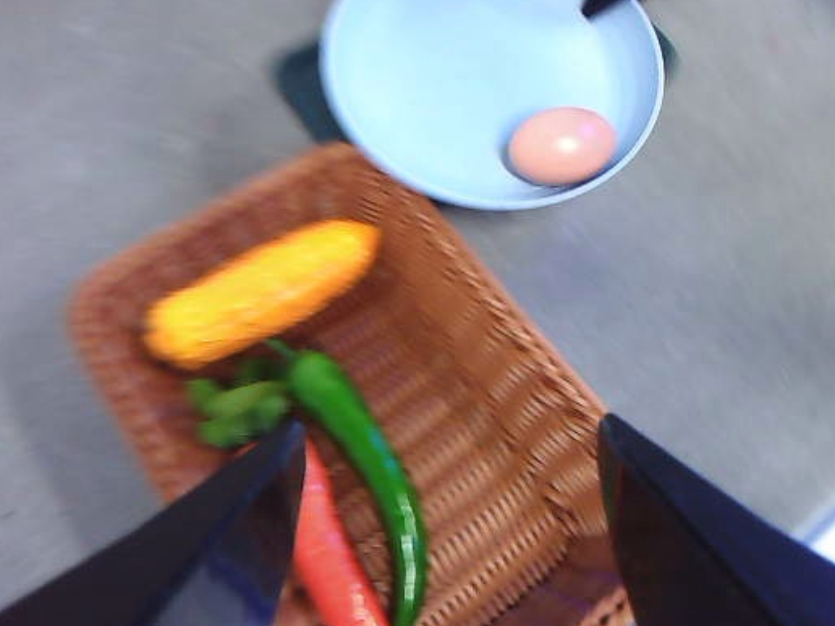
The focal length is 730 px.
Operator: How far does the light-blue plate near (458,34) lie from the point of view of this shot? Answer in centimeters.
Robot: 53.7 centimeters
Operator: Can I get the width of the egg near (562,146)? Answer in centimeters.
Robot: 6.8 centimeters
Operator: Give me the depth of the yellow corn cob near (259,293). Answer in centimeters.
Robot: 40.3 centimeters
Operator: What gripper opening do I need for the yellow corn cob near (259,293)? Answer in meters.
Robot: 0.049 meters
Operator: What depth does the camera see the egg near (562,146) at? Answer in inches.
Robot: 18.2 inches
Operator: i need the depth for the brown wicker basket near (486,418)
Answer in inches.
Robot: 16.6 inches
